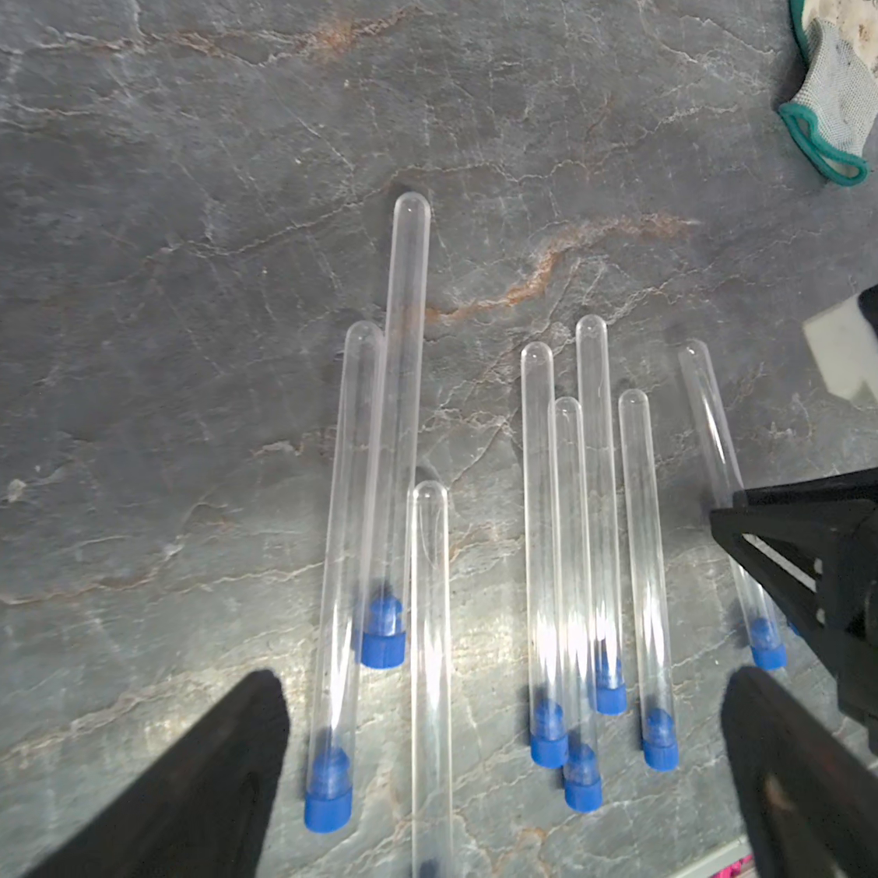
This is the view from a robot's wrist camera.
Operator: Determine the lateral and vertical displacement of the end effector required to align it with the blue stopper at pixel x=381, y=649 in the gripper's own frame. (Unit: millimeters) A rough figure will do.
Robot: Left by 39 mm, then down by 65 mm.
